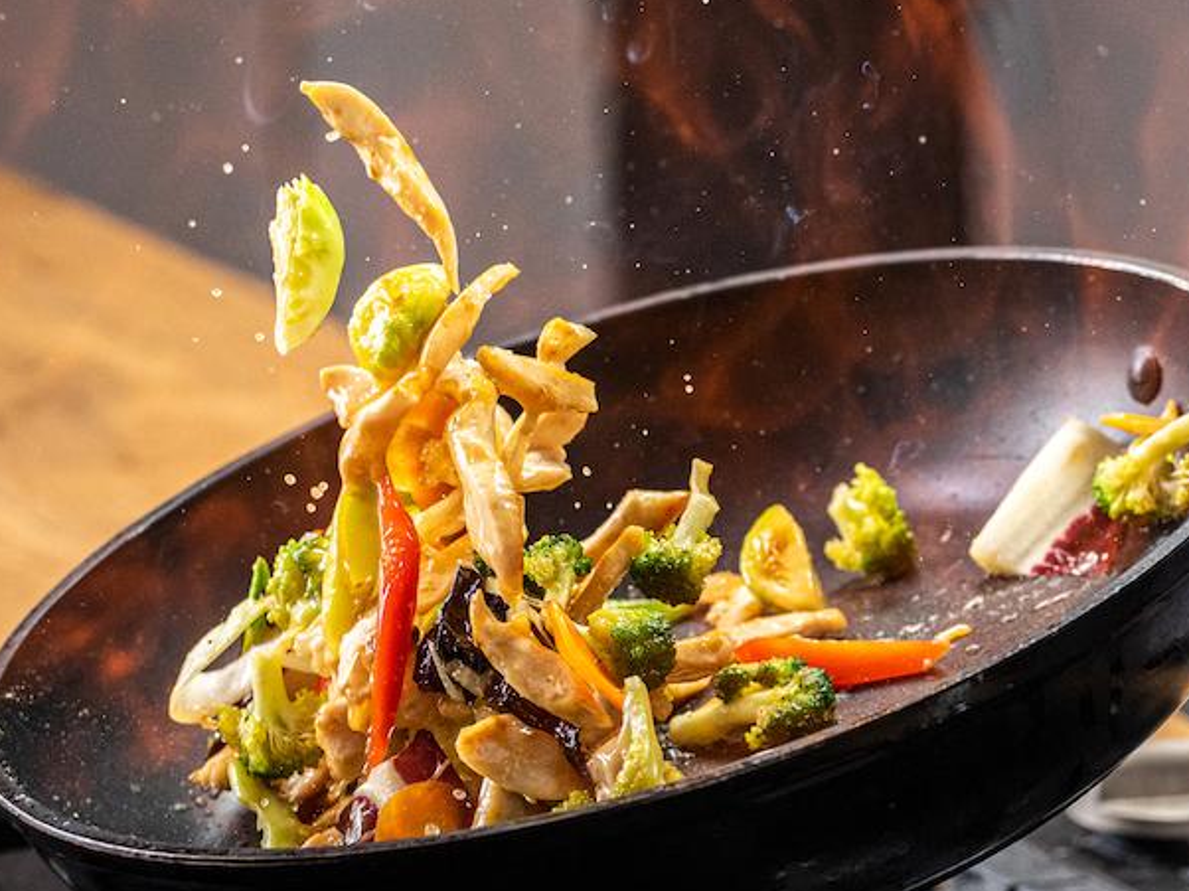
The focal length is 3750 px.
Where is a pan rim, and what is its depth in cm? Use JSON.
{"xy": [662, 797], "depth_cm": 68.1}
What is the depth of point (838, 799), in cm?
69.9
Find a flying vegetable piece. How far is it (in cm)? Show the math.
Position in the image: (388, 161)
Edges: (326, 83), (459, 277)
Apparent size = sqrt((459 - 326)^2 + (277 - 83)^2) = 235 px
Actual size ≈ 5.1 cm
Distance from the camera = focal length * actual size / apparent size = 3750 * 5.1 / 235 = 81.4 cm
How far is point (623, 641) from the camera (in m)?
0.80
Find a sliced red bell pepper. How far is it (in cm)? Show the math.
Position in the image: (390, 617)
Edges: (382, 761), (390, 477)
Apparent size = sqrt((390 - 382)^2 + (761 - 477)^2) = 284 px
Actual size ≈ 5.9 cm
Distance from the camera = focal length * actual size / apparent size = 3750 * 5.9 / 284 = 77.9 cm
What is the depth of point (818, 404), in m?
0.94
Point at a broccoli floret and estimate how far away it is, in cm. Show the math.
Position in the image: (757, 704)
Edges: (672, 726), (834, 686)
Apparent size = sqrt((834 - 672)^2 + (726 - 686)^2) = 167 px
Actual size ≈ 3.5 cm
Distance from the camera = focal length * actual size / apparent size = 3750 * 3.5 / 167 = 78.6 cm
